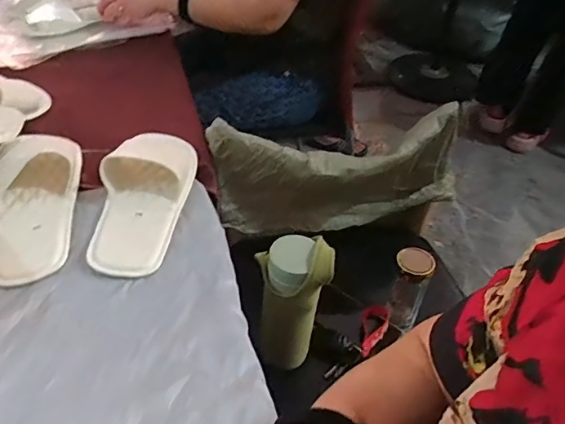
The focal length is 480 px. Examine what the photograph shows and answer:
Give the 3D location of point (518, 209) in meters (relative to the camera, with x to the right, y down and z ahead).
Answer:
(0.816, -0.010, 1.676)

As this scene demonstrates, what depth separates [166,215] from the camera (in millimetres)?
620

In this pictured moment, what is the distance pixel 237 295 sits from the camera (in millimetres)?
544

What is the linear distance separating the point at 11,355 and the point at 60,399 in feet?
0.236

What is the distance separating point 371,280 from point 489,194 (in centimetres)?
93.9

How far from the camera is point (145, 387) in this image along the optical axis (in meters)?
0.454

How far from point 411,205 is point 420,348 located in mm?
528

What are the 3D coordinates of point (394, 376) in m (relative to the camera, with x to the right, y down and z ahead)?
(0.083, 0.121, 0.357)

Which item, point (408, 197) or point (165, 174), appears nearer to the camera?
point (165, 174)

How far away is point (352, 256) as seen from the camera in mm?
935

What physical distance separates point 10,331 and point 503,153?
1.804 meters

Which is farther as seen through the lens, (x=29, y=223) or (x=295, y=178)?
(x=295, y=178)

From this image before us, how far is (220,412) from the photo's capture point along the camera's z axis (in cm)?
43.8

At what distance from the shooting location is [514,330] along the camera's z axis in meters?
0.261

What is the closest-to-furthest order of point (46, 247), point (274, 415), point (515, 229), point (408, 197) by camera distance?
point (274, 415), point (46, 247), point (408, 197), point (515, 229)

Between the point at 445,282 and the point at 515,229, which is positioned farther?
the point at 515,229

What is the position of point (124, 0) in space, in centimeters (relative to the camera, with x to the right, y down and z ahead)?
(-35.8, -48.1, 109.7)

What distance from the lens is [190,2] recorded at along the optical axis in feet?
3.446

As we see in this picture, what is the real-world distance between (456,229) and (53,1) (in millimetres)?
1331

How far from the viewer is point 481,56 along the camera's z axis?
256.6 cm

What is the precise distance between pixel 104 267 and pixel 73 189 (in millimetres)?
160

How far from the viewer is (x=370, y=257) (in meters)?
0.936

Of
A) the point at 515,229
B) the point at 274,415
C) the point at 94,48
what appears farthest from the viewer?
the point at 515,229
